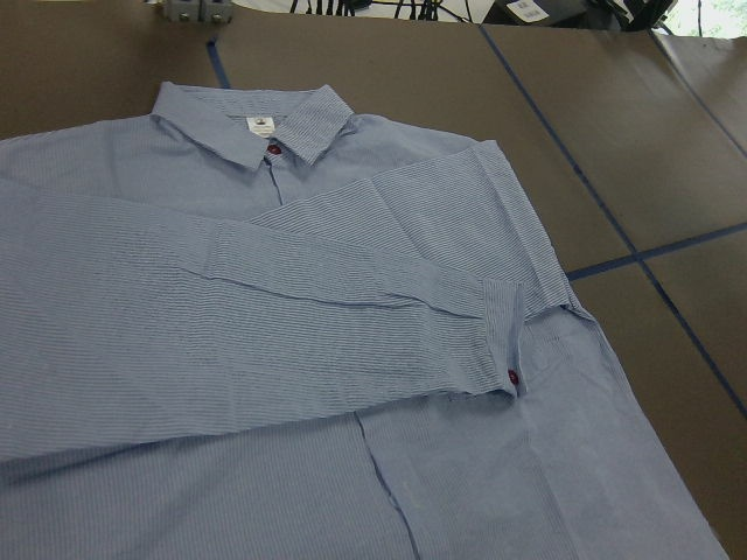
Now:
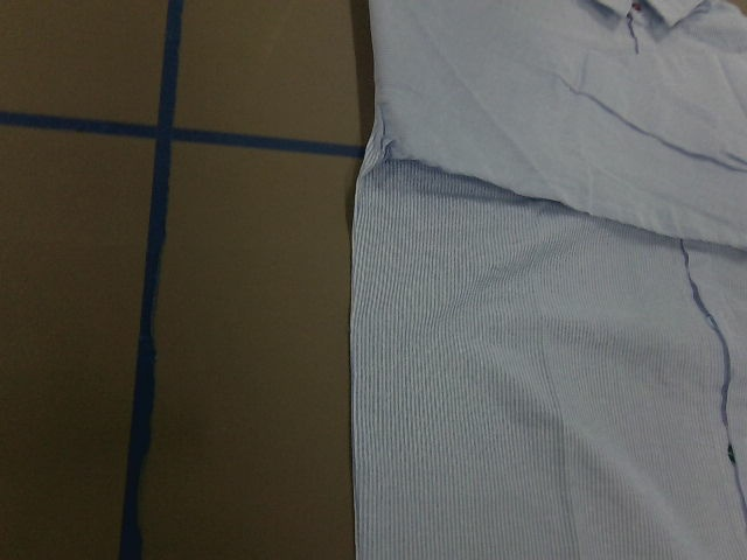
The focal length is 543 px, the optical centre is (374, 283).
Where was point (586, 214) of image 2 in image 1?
[230, 433]
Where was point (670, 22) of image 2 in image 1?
[310, 159]
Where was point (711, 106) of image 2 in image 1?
[369, 238]
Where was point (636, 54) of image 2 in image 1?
[280, 205]
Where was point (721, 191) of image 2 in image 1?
[388, 336]
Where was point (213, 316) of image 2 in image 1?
out of view
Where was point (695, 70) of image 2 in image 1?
[347, 202]
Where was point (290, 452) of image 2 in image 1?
out of view
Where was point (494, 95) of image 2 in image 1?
[99, 321]
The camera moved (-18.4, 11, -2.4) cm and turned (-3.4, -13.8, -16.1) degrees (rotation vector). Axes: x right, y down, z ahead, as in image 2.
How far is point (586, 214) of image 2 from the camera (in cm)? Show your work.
Same point in image 1: (230, 433)
Lens distortion: small
Without the rotation = (230, 433) rotated by (3.4, 13.8, 16.1) degrees = (334, 368)
Shift in x = 334 - 586 = -252 px
Pixels from centre = 334 - 374 = -40 px
Depth = (focal length × move right - pixels from centre × move ahead) / shift = (543 × (-18.4) - (-40) × (-2.4)) / (-252) = (-9991.2 - 96) / (-252) = -10087.2 / (-252) = 40.0 cm
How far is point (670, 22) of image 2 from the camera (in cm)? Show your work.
Same point in image 1: (310, 159)
Lens distortion: small
Without the rotation = (310, 159) rotated by (3.4, 13.8, 16.1) degrees = (482, 129)
Shift in x = 482 - 670 = -188 px
Pixels from centre = 482 - 374 = 108 px
Depth = (focal length × move right - pixels from centre × move ahead) / shift = (543 × (-18.4) - 108 × (-2.4)) / (-188) = (-9991.2 - (-259.2)) / (-188) = -9732 / (-188) = 51.8 cm
